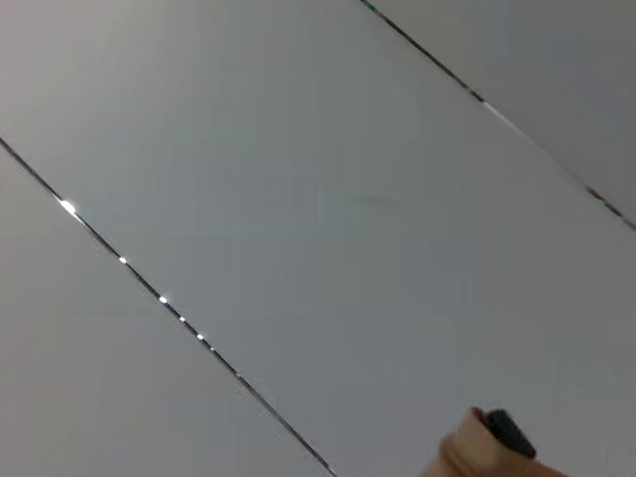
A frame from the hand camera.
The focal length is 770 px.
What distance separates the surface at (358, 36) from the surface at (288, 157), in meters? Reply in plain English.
A straight line from the surface at (358, 36) to the surface at (288, 157) would be 0.167 meters long.
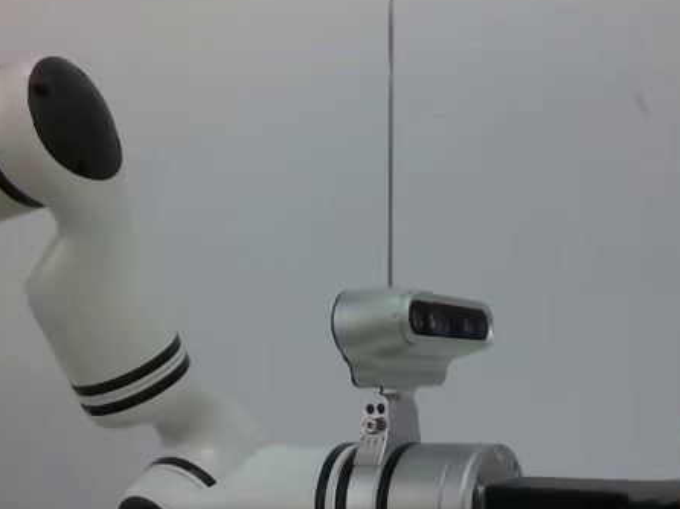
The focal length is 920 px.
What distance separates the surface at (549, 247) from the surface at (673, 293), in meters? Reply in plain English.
A straight line from the surface at (549, 247) to the surface at (673, 293) would be 0.128 meters long.
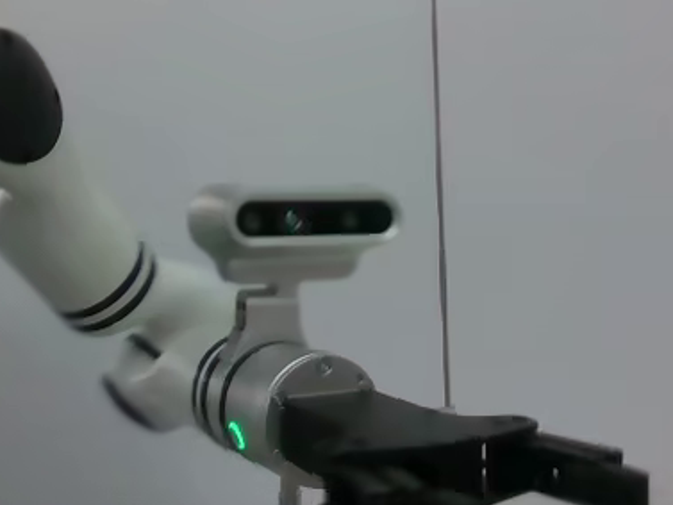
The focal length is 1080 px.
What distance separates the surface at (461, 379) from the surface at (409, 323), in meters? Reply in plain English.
A straight line from the surface at (461, 379) to the surface at (409, 323) would be 0.059 meters long.
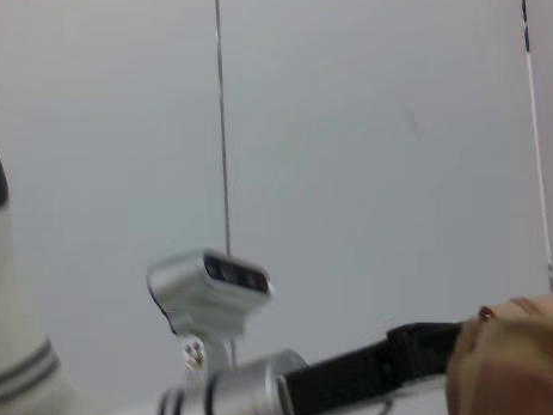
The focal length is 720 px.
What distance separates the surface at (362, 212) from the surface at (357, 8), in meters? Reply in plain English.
A straight line from the surface at (362, 212) to the surface at (357, 8) would be 0.251 meters long.
